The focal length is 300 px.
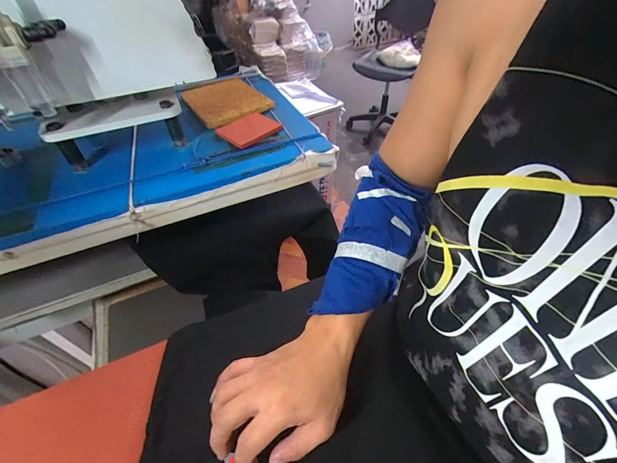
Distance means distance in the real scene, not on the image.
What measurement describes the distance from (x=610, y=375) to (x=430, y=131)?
204mm

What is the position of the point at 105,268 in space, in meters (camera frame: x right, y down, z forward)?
(-0.331, 0.060, 0.485)

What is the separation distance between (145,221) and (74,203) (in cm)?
9.2

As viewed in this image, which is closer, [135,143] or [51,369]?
[135,143]

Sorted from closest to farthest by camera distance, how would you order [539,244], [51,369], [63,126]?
[539,244]
[63,126]
[51,369]

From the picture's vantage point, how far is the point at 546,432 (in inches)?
7.72

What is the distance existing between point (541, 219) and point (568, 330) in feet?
0.22

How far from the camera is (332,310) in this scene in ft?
1.01

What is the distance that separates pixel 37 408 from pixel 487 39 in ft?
1.82

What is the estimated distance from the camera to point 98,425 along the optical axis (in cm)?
32.6

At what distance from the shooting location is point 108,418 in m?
0.33

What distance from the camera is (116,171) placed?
43.7 centimetres

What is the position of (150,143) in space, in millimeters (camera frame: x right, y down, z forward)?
(-248, -137, 465)

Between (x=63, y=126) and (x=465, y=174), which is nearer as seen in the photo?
(x=465, y=174)

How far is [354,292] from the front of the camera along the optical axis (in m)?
0.31

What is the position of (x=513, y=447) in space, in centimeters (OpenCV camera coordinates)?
(15.8, 16.7, 23.0)

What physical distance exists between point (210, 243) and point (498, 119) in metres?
0.46

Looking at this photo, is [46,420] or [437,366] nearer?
[437,366]

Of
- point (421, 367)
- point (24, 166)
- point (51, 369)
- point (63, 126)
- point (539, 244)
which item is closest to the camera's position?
point (539, 244)

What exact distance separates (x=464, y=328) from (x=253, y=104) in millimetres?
519

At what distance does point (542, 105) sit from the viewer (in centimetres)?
15.7

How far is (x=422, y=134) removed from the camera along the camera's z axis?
0.27 metres

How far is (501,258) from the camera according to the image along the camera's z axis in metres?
0.20
